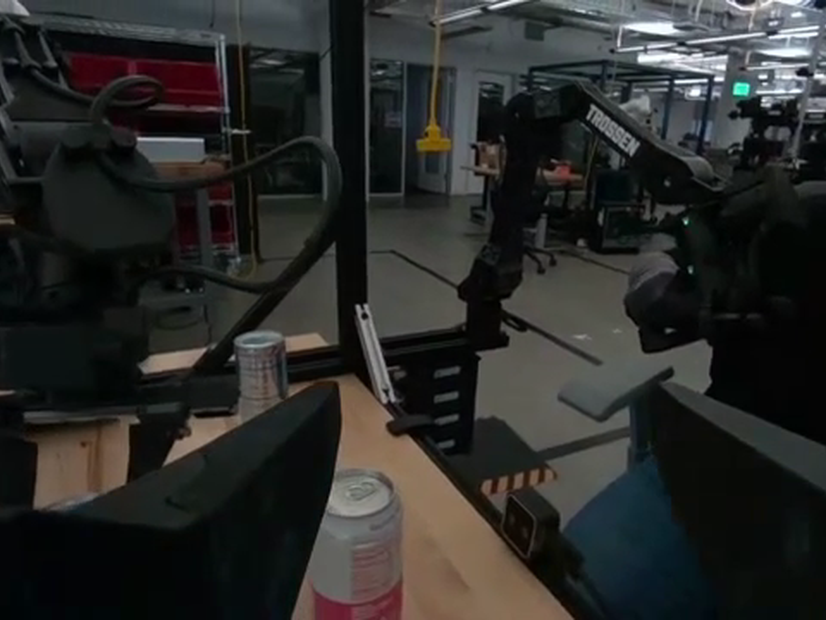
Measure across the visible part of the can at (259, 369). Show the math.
Actual span ~ 4.9 cm
Endpoints: (238, 371), (286, 367)
Span in the image = sqrt((286 - 238)**2 + (371 - 367)**2) = 48 px
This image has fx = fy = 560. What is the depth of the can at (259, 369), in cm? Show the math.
Depth = focal length * actual span / span in the image = 560 * 4.9 / 48 = 57.2 cm
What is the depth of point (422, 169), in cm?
575.1
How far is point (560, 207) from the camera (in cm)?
547.1
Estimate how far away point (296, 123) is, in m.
5.07
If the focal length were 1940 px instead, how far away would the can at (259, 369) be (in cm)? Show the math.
Depth = focal length * actual span / span in the image = 1940 * 4.9 / 48 = 198.0 cm
